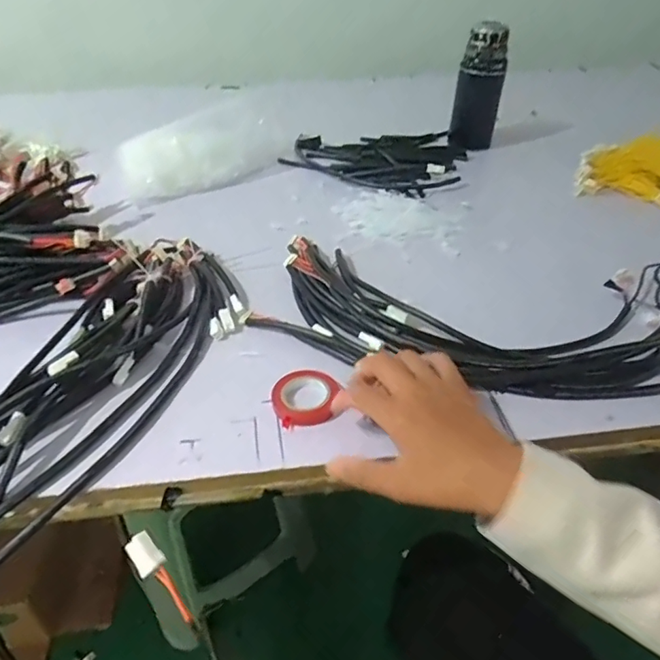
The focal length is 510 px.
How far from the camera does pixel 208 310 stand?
0.552 metres

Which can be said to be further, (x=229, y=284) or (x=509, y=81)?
(x=509, y=81)

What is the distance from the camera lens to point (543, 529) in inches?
12.78

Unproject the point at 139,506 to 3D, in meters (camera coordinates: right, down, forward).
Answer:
(-0.152, 0.141, 0.406)

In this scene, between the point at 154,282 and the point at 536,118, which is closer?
the point at 154,282

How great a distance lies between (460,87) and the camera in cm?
94.3

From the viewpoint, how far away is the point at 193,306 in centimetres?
55.5

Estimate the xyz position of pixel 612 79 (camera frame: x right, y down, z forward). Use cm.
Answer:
(41.7, -37.1, 75.5)

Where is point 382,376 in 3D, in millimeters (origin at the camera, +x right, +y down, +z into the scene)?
(40, 35, 385)

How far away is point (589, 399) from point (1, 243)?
62.8 cm

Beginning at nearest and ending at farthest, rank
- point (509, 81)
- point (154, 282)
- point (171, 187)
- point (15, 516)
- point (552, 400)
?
1. point (15, 516)
2. point (552, 400)
3. point (154, 282)
4. point (171, 187)
5. point (509, 81)

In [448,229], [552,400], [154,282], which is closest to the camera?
[552,400]

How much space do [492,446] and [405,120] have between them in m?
1.373

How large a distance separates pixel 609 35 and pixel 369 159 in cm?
37.9

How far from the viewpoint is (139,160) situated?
0.821m

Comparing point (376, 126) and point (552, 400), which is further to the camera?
point (376, 126)

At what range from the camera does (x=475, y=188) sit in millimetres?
916

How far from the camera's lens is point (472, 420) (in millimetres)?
361

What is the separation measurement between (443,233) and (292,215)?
0.730ft

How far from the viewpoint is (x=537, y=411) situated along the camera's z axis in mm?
463

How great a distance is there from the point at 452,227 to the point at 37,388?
533 millimetres

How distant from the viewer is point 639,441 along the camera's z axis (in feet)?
1.438

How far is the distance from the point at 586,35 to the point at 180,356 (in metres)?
0.716
